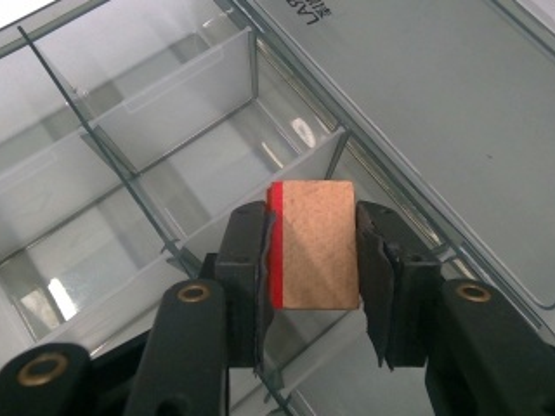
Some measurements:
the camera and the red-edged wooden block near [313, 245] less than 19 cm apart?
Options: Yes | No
Yes
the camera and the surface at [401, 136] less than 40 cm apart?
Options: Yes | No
Yes
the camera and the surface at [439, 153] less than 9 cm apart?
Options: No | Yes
No
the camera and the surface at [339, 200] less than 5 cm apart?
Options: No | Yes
No
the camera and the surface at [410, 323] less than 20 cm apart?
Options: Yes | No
Yes
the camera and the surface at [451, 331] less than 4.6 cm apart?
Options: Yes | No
No
